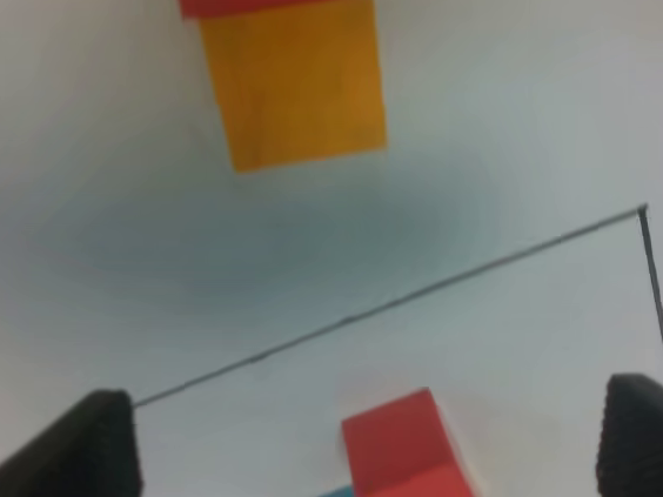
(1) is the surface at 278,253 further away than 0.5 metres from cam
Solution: No.
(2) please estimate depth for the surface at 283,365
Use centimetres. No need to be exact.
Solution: 27 centimetres.
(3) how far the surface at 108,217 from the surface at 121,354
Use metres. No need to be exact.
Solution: 0.06 metres.
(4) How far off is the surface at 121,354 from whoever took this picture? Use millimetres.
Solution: 257 millimetres.
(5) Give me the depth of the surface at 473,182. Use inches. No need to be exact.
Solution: 9 inches.
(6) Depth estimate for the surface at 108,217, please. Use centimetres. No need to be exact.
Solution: 22 centimetres.
